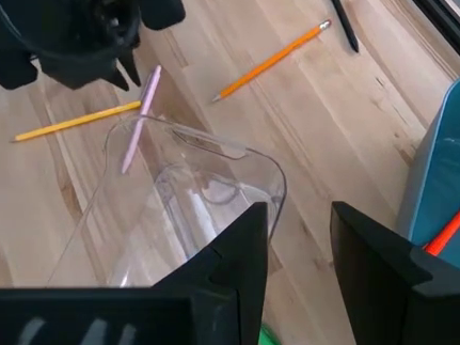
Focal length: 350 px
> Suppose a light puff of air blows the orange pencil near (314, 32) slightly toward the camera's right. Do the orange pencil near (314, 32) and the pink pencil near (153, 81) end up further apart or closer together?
further apart
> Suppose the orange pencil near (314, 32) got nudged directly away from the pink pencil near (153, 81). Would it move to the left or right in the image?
right
